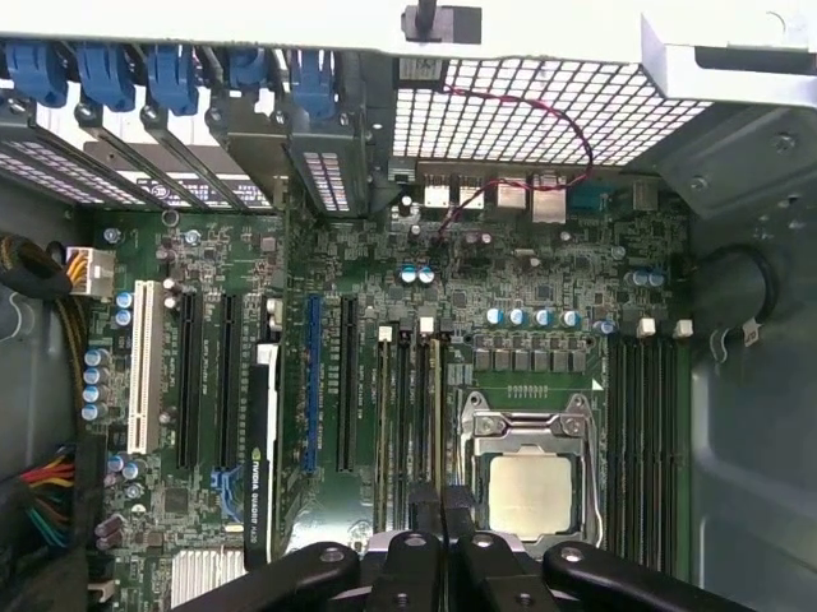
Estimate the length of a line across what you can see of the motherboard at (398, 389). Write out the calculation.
Physical size: about 31.6 cm
Endpoints: (83, 412), (686, 369)
Size in pixels = sqrt((686 - 83)^2 + (412 - 369)^2) = 605 px
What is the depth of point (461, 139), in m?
0.213
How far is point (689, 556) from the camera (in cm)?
26.8
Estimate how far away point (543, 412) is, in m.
0.267
